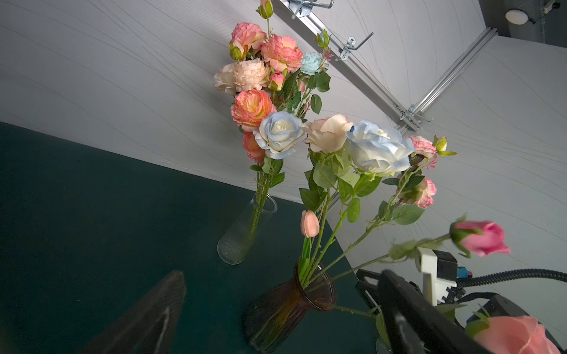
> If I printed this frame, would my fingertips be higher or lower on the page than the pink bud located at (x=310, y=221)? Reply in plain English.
In the frame, the fingertips appear lower than the pink bud located at (x=310, y=221).
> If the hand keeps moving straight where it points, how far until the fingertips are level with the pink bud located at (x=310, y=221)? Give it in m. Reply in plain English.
The along-axis distance from the fingertips to the pink bud located at (x=310, y=221) works out to 0.213m.
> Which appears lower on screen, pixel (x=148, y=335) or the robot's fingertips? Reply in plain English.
Pixel (x=148, y=335) is lower in the camera image.
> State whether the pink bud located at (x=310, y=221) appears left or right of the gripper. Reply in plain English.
Measured against the claw, the pink bud located at (x=310, y=221) lies right.
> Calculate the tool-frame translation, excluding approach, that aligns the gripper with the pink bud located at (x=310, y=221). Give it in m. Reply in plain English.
To center the pink bud located at (x=310, y=221) on the tool axis, the gripper moves 0.052m right and 0.143m down.
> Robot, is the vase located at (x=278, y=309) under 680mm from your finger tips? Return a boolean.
true
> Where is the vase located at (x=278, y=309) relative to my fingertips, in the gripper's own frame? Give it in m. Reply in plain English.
The hand-frame displacement from the fingertips to the vase located at (x=278, y=309) is 0.004m left, 0.307m down and 0.168m forward.
